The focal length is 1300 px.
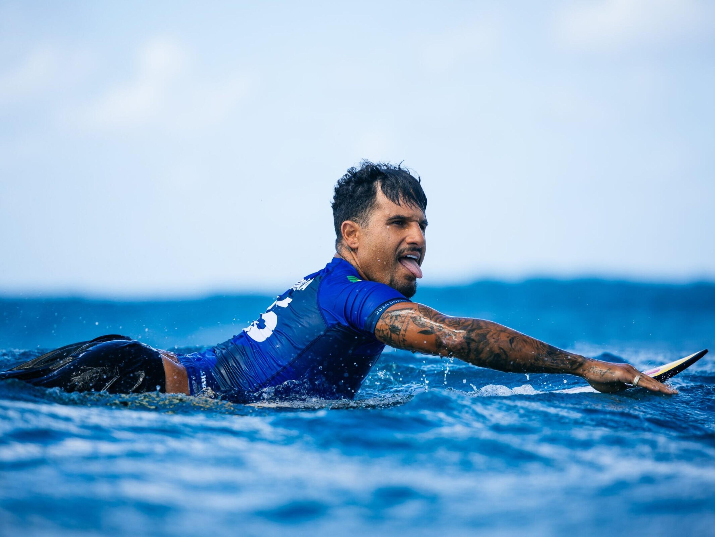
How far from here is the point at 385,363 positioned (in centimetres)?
1465

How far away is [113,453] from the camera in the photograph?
221 inches

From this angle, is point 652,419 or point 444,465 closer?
point 444,465

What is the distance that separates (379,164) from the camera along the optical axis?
9.80 meters

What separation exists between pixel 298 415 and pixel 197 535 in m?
2.96

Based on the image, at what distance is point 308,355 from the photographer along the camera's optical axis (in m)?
8.06

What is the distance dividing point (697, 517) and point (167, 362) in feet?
14.3

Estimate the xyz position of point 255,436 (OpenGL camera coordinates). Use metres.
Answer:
(-0.50, -0.83, -6.43)

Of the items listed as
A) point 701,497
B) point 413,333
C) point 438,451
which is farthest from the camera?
point 413,333

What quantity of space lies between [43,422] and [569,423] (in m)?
2.76

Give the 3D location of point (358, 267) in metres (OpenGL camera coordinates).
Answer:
(0.01, 0.01, -8.91)

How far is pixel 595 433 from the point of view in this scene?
6.65 meters

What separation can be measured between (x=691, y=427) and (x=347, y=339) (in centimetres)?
213

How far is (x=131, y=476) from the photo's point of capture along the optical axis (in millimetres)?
5045

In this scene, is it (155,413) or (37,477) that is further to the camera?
(155,413)

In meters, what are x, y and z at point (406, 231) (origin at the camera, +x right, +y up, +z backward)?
(0.33, 0.25, -8.77)

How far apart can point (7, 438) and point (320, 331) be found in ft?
8.55

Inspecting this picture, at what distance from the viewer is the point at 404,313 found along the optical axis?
286 inches

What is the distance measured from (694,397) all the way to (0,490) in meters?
5.98

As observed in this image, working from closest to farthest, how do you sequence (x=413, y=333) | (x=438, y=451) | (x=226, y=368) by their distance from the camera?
1. (x=438, y=451)
2. (x=413, y=333)
3. (x=226, y=368)

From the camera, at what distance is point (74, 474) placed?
16.4ft

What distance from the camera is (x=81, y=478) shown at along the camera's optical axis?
16.2 feet

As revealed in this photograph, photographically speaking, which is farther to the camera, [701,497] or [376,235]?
[376,235]
